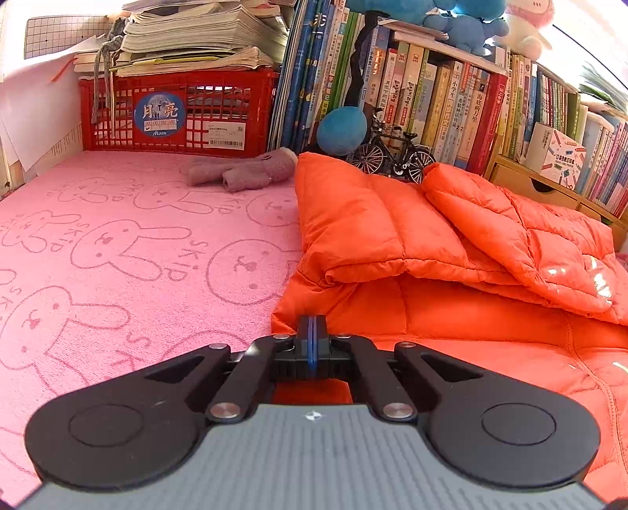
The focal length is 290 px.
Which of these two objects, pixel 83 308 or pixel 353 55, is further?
pixel 353 55

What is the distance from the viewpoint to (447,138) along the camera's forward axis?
430mm

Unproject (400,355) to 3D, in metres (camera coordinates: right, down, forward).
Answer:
(0.029, 0.034, 0.090)

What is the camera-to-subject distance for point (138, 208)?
25.4 cm

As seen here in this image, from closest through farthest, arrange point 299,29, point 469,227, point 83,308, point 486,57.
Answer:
1. point 83,308
2. point 469,227
3. point 299,29
4. point 486,57

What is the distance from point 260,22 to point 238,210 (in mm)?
293

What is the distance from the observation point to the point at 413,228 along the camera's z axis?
182mm

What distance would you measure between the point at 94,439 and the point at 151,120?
481 millimetres

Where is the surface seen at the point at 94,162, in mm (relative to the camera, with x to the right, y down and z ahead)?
(-346, -144, 351)

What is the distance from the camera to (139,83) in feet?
1.138

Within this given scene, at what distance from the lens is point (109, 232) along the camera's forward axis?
0.216 m

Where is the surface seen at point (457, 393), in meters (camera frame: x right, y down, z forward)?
(0.036, 0.035, 0.061)

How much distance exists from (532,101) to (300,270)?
558mm

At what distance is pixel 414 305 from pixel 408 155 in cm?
32.9

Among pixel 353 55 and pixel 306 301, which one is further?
pixel 353 55

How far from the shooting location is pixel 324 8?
297 mm

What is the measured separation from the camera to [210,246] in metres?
0.223

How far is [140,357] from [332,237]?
131 millimetres

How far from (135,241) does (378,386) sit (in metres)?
0.222

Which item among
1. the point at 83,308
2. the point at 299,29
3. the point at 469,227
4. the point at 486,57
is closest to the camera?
the point at 83,308

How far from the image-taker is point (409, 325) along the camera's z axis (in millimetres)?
162

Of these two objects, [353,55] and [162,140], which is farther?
[162,140]

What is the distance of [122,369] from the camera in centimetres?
12.2
